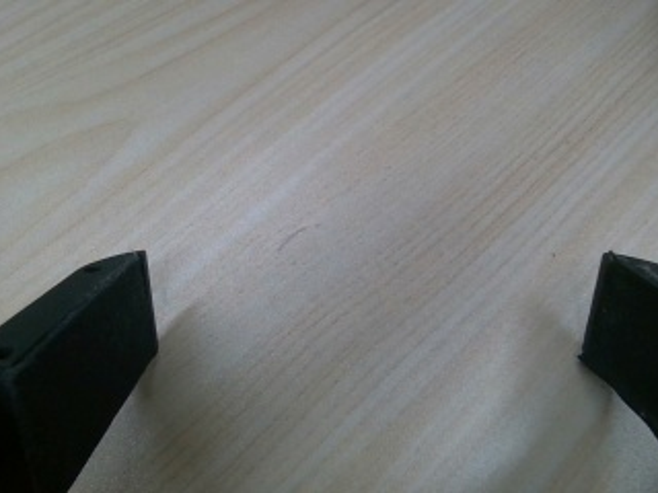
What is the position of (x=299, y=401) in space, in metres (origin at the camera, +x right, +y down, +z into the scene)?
(-0.006, 0.033, 0.094)

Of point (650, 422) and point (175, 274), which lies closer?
point (650, 422)

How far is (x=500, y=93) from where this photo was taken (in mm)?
131

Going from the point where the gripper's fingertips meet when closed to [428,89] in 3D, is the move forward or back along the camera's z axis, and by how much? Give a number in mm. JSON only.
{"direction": "forward", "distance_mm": 19}

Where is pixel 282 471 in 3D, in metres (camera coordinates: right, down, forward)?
(-0.009, 0.045, 0.089)

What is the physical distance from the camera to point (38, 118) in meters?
0.13

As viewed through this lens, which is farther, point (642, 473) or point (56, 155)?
point (56, 155)

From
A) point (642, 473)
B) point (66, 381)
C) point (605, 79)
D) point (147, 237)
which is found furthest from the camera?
point (605, 79)

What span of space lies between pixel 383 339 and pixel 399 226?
0.03m

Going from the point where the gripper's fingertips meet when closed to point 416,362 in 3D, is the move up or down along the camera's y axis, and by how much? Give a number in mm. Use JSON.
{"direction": "down", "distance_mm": 19}

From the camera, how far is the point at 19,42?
142 mm

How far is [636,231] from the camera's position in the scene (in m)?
0.11

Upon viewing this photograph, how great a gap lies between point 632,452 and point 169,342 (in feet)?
0.33

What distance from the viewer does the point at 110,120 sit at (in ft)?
0.42

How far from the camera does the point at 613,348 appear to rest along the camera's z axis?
0.08 m

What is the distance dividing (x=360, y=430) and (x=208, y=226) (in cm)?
6.0

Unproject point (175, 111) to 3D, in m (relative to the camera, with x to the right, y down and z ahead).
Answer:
(-0.045, -0.039, 0.129)

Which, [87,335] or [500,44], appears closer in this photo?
[87,335]

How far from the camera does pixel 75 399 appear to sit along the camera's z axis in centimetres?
6.3

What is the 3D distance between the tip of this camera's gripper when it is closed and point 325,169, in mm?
30

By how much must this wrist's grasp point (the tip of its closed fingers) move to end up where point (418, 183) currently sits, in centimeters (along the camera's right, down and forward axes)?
(1.3, -2.3, 0.5)

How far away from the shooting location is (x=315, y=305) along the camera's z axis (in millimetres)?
103

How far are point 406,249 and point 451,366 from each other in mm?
29

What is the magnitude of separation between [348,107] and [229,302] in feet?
0.21

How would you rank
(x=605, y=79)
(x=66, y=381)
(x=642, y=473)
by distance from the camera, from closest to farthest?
(x=66, y=381)
(x=642, y=473)
(x=605, y=79)

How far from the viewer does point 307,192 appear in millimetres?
116

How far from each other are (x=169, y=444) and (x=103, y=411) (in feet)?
0.08
